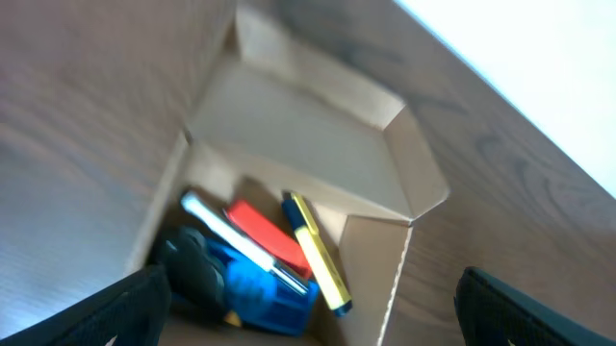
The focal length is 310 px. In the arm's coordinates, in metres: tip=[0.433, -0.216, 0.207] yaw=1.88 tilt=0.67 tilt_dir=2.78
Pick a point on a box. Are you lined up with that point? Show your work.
Box: pixel (298, 128)
Where the gripper would land if lowered straight down: (209, 222)
Gap right in the picture ≈ 0.068 m
Gap up in the picture ≈ 0.082 m
Picture right, in the arm's axes = (cos(yaw), sin(yaw)) = (cos(1.88), sin(1.88)) = (-0.304, 0.953)
Picture up, in the arm's axes = (-sin(yaw), cos(yaw)) = (-0.953, -0.304)
Move = gap right × picture right + gap up × picture up = 0.068 × (-0.304, 0.953) + 0.082 × (-0.953, -0.304) = (-0.099, 0.040) m
Target = tip + move = (0.433, -0.216) + (-0.099, 0.040) = (0.334, -0.176) m
Length of the move = √((-0.099)² + 0.040²) = 0.107 m
Lined up (within 0.02 m)? 0.107 ≥ 0.02, so no
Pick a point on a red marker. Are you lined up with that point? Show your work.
Red marker: pixel (244, 216)
Where the gripper would land if lowered straight down: (209, 222)
Gap right in the picture ≈ 0.027 m
Gap up in the picture ≈ 0.006 m
Picture right, in the arm's axes = (cos(yaw), sin(yaw)) = (cos(1.88), sin(1.88)) = (-0.304, 0.953)
Picture up, in the arm's axes = (-sin(yaw), cos(yaw)) = (-0.953, -0.304)
Move = gap right × picture right + gap up × picture up = 0.027 × (-0.304, 0.953) + 0.006 × (-0.953, -0.304) = (-0.014, 0.024) m
Target = tip + move = (0.433, -0.216) + (-0.014, 0.024) = (0.419, -0.192) m
Length of the move = √((-0.014)² + 0.024²) = 0.028 m
Lined up (within 0.02 m)? 0.028 ≥ 0.02, so no
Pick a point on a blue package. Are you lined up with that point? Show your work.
Blue package: pixel (268, 306)
Where the gripper would land if lowered straight down: (209, 222)
Gap right in the picture ≈ 0.053 m
Gap up in the picture ≈ -0.077 m
Picture right, in the arm's axes = (cos(yaw), sin(yaw)) = (cos(1.88), sin(1.88)) = (-0.304, 0.953)
Picture up, in the arm's axes = (-sin(yaw), cos(yaw)) = (-0.953, -0.304)
Move = gap right × picture right + gap up × picture up = 0.053 × (-0.304, 0.953) + (-0.077) × (-0.953, -0.304) = (0.057, 0.074) m
Target = tip + move = (0.433, -0.216) + (0.057, 0.074) = (0.490, -0.142) m
Length of the move = √(0.057² + 0.074²) = 0.093 m
Lined up (within 0.02 m)? 0.093 ≥ 0.02, so no
